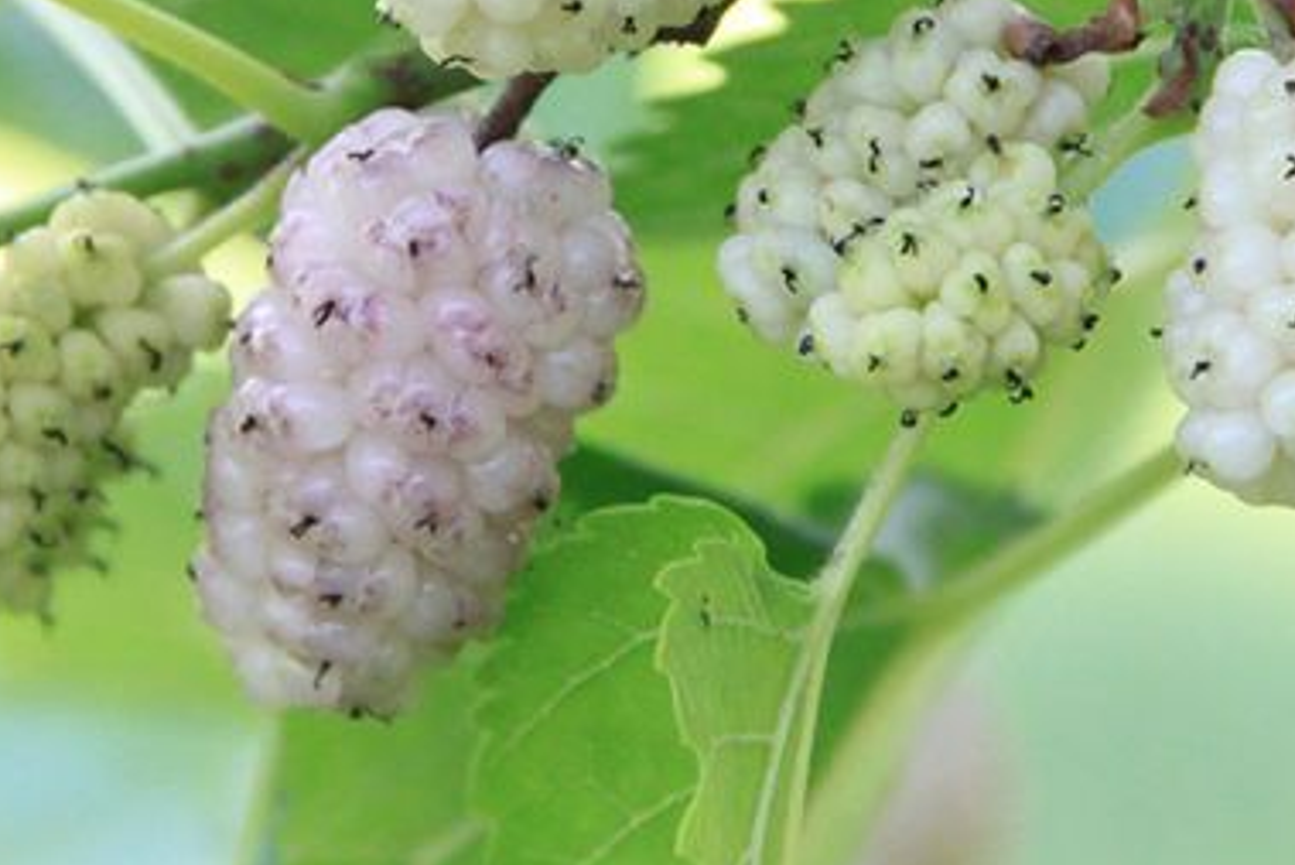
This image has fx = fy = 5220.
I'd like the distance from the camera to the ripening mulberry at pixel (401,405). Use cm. 19.5 cm.
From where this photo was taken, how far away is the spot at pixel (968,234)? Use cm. 18.8 cm.
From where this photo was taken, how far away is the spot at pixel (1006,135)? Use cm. 19.1 cm.
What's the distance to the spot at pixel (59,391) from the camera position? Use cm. 20.4 cm.
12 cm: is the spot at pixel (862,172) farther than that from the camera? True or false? True.
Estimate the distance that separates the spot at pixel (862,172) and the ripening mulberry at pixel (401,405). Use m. 0.019 m.
